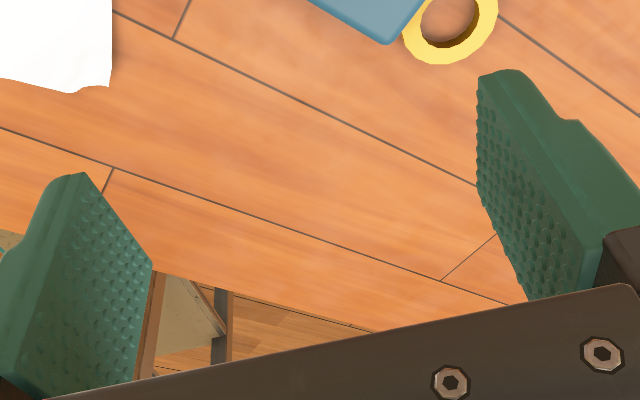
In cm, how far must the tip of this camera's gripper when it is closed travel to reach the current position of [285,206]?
34.1

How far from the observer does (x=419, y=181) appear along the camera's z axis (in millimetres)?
467

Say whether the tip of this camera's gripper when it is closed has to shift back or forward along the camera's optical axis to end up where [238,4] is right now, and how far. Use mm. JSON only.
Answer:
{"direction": "forward", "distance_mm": 205}

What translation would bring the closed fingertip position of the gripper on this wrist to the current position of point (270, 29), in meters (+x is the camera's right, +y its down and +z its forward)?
(-0.028, -0.114, 0.219)

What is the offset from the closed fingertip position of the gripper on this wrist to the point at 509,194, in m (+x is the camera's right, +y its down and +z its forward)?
(0.047, 0.004, -0.024)

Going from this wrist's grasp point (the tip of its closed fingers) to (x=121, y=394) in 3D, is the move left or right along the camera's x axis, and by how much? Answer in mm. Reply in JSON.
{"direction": "left", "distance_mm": 20}

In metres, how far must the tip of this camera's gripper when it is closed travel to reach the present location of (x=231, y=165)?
0.308

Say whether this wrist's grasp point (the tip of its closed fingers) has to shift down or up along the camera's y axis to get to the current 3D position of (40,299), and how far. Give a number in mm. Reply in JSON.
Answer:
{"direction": "down", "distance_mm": 24}

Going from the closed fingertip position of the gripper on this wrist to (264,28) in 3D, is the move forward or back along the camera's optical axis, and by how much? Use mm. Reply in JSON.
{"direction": "forward", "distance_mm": 218}

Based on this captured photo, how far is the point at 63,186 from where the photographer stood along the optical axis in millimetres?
118

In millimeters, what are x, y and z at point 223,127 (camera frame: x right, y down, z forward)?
(-77, -58, 403)

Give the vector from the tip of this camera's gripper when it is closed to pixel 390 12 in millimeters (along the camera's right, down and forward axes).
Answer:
(51, -112, 183)

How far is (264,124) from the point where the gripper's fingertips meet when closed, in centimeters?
28.2

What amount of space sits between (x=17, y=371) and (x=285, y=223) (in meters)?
0.402

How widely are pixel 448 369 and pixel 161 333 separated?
1184mm

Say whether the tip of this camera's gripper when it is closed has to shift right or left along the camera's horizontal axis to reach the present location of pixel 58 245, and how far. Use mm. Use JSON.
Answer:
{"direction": "left", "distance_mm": 48}

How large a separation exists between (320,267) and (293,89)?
221mm

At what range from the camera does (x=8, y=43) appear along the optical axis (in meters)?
0.338

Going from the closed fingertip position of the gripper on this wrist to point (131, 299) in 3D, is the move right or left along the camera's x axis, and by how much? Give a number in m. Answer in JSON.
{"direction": "left", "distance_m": 0.042}

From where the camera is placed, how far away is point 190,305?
108.5cm
